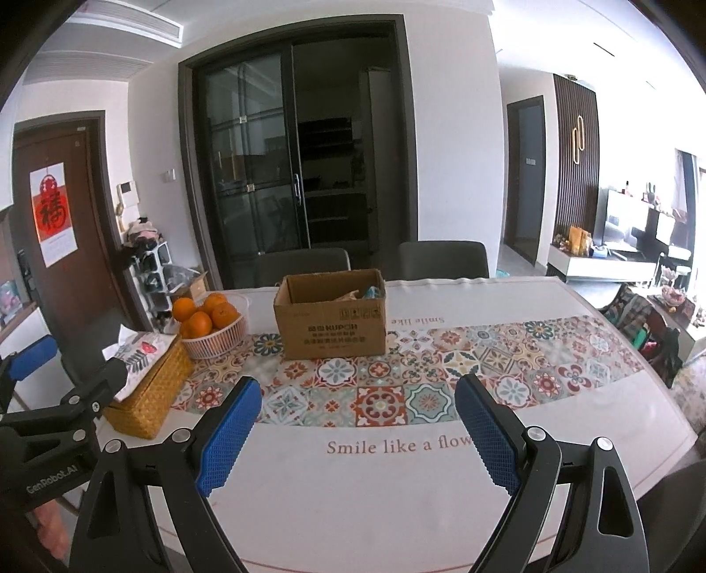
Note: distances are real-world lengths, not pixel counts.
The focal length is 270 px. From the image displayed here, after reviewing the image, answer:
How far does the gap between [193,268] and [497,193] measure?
7.462 ft

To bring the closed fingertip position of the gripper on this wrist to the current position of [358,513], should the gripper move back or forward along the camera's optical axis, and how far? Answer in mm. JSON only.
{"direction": "forward", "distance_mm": 175}

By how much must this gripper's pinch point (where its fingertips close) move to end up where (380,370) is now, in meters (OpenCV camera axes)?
(0.048, 0.108, 0.442)

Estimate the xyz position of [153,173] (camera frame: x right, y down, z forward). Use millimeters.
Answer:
(-1554, -990, 1461)

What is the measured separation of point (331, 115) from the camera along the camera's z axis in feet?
9.66

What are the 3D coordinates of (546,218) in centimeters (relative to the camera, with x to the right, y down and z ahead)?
(213.8, -96.4, 242.0)

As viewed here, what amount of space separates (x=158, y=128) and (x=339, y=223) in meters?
2.59

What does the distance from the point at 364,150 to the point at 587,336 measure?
5.548 ft

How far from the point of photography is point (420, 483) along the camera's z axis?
13.36 inches

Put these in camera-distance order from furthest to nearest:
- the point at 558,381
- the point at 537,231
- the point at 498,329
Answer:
the point at 537,231 > the point at 498,329 > the point at 558,381

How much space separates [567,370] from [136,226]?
2.54 metres

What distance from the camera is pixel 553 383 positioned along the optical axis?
46.5 centimetres

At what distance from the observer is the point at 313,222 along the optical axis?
3541 millimetres

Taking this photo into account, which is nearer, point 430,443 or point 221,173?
point 430,443

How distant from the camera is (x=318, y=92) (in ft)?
9.06

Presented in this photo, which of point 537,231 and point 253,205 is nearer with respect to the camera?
point 253,205

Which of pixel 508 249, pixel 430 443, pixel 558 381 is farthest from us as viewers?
pixel 508 249

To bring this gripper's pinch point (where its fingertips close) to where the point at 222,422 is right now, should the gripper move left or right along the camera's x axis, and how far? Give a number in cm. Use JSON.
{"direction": "left", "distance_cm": 4.8}

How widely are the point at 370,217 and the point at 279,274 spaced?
1.13 metres

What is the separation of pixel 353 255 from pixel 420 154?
1.88m

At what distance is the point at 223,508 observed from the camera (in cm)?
29.7

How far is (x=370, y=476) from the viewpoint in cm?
36.0

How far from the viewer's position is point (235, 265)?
1.96m

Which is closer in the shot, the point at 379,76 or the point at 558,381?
the point at 558,381

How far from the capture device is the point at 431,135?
4.487ft

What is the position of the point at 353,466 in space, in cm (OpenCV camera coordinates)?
(-0.6, 25.9, 37.8)

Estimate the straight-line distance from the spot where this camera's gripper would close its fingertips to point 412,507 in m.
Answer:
0.32
